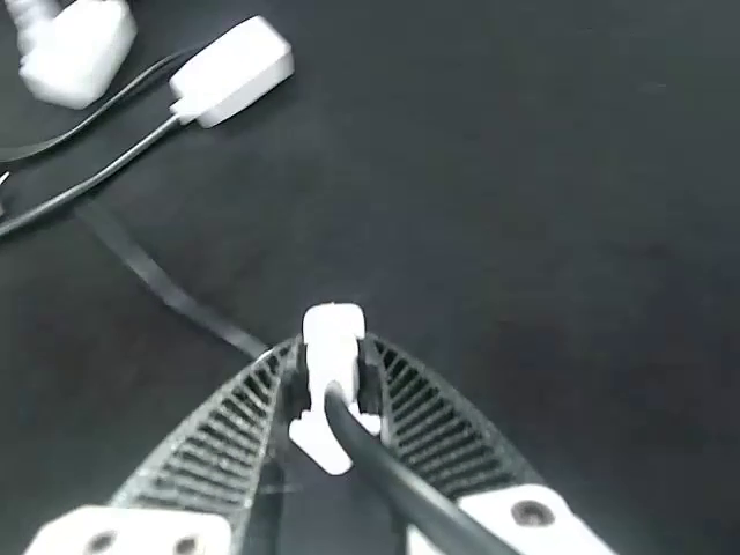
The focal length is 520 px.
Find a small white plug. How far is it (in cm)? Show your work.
Pixel: (248, 60)
Edge pixels: (175, 114), (281, 36)
Size in pixels = √((281 − 175)² + (114 − 36)²) = 132 px
Real size ≈ 6.7 cm
Distance from the camera = focal length × real size ÷ size in pixels = 520 × 6.7 ÷ 132 = 26.4 cm
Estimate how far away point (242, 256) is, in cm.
24.5
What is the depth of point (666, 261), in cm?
25.0
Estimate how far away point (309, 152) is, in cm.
26.4
